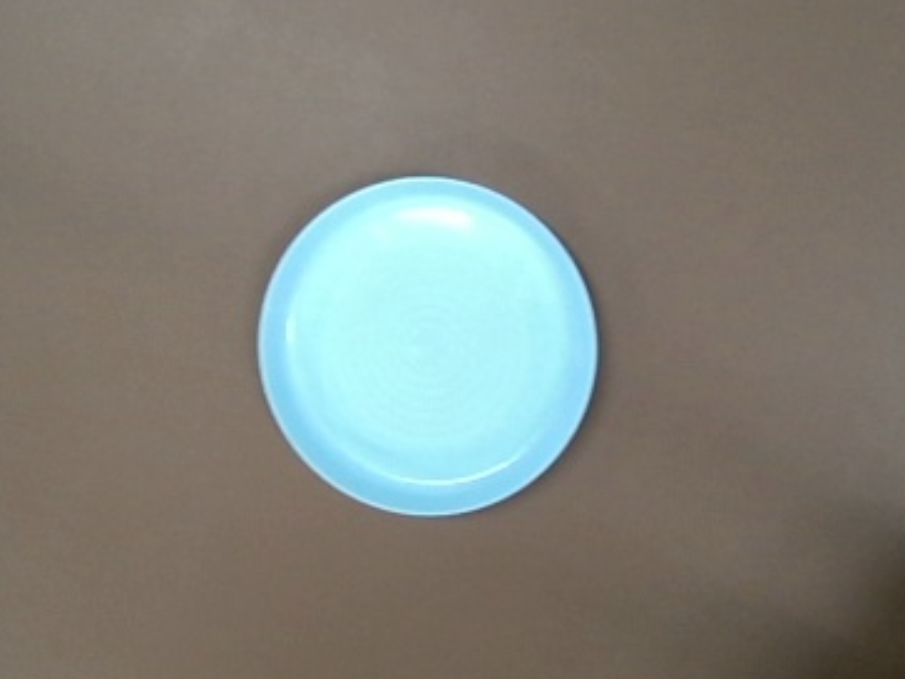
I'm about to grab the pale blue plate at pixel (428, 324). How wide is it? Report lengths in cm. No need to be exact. 19 cm
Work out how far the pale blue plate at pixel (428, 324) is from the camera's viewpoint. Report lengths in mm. 536 mm
